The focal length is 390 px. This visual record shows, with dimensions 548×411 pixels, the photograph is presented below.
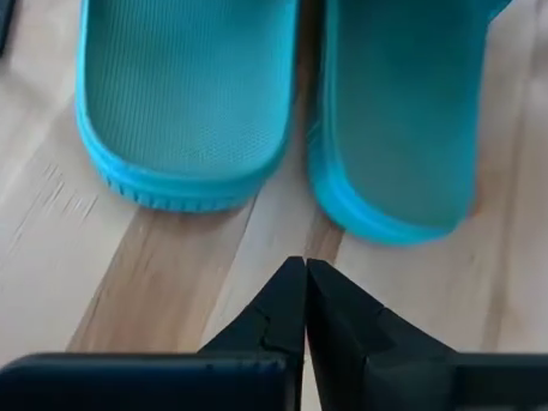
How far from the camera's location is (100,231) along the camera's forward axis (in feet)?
0.500

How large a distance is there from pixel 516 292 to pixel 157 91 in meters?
0.208

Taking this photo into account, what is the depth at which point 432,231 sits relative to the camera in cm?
16.7

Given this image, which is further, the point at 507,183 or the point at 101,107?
the point at 507,183

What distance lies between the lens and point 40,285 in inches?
5.54

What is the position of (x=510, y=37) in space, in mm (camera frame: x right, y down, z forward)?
(162, -115, 263)

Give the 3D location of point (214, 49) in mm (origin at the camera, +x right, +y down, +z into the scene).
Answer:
(-24, -63, 158)

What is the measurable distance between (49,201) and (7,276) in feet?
0.100

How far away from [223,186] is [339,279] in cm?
6.5

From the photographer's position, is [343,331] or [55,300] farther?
[55,300]

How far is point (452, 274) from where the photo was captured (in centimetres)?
19.9

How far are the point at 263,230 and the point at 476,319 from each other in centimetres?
12.1

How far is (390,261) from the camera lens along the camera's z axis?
0.190 m

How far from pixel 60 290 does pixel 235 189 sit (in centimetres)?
7.5

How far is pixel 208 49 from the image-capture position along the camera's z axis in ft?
0.515

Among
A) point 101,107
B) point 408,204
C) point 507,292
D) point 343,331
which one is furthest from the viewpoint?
point 507,292

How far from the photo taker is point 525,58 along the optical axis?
10.32 inches

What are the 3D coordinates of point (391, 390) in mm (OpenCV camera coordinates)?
(15, 24, 50)

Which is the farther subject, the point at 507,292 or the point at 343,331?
the point at 507,292

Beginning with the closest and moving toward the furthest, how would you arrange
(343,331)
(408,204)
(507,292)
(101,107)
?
(343,331) < (101,107) < (408,204) < (507,292)

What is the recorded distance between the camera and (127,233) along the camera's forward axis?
0.155 m

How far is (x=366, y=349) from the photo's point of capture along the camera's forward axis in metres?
0.060

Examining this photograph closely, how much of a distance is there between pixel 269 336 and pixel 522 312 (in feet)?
0.661
